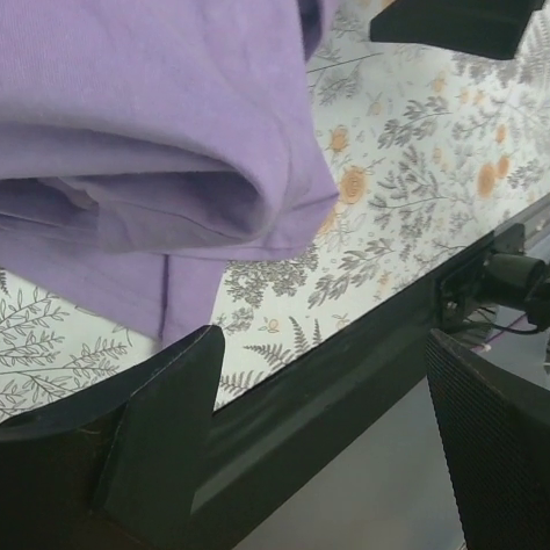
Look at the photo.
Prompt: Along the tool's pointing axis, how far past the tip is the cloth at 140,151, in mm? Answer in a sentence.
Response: The cloth at 140,151 lies ahead of the gripper tips, along the gripper axis, by 39 mm.

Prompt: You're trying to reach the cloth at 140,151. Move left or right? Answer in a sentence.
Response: To line up with the cloth at 140,151, the gripper must shift left.

